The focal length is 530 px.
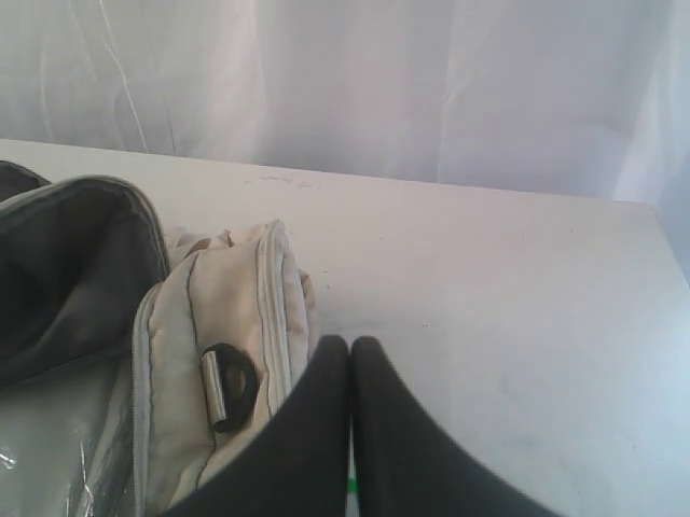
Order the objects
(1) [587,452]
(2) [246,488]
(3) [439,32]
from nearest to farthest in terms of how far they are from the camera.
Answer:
(2) [246,488] < (1) [587,452] < (3) [439,32]

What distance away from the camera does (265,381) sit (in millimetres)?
295

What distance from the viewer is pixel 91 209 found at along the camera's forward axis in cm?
38.2

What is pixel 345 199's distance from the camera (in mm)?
683

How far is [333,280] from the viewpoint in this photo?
0.571 metres

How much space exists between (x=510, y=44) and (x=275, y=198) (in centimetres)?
34.3

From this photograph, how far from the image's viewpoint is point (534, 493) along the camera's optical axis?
40.6 centimetres

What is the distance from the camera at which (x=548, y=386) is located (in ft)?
1.566

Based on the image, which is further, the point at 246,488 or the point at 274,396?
the point at 274,396

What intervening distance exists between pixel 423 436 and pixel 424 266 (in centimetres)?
52.0

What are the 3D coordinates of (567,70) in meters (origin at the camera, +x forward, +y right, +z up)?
(0.655, 0.273, 0.202)

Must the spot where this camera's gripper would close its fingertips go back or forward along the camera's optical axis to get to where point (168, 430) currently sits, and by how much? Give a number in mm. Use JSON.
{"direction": "forward", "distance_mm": 169}

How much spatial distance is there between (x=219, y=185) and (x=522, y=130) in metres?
0.410

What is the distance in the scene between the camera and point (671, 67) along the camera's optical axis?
63.4 centimetres

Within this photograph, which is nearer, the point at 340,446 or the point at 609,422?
the point at 340,446

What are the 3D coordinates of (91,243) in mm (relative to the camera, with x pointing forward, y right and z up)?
(390, -185, -6)

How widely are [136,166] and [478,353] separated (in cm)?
51.4

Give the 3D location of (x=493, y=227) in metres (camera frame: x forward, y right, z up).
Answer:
(0.643, 0.180, 0.009)

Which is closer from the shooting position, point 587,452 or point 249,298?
point 249,298

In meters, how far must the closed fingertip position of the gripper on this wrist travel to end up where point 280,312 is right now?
0.199

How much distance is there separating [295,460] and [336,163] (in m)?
0.725

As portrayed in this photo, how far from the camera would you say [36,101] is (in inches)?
32.77

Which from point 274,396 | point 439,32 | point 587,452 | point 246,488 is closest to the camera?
point 246,488

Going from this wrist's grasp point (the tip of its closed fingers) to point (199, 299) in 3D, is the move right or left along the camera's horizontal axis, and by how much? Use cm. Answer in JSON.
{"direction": "left", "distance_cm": 8.9}

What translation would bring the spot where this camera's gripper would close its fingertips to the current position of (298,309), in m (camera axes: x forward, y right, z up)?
(0.206, -0.030, -0.012)

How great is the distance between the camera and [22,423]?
1.195ft

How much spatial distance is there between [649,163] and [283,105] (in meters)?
0.499
